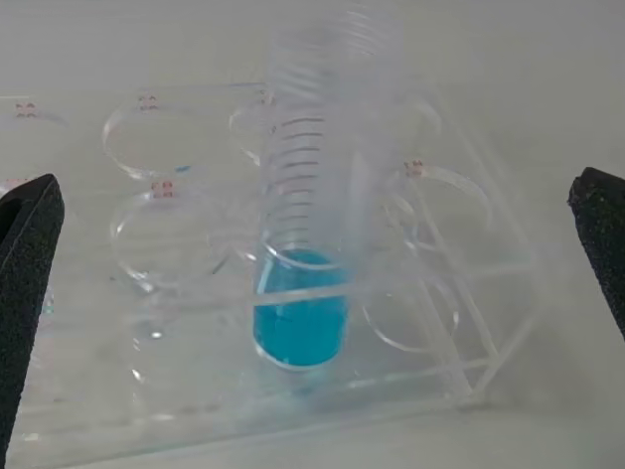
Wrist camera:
Tell me the distance from the camera to pixel (398,95). I need it in centimetres. Number only. -> 33.1
Taking depth into account, what's the distance between pixel (571,115) and pixel (230,12), in centimetres? Number only. -> 19.4
Pick the nearer of pixel (571,115) and pixel (125,374). -> pixel (125,374)
I want to know how far pixel (329,331) is from pixel (125,416). I need it in centimetres. Number only. -> 7.1
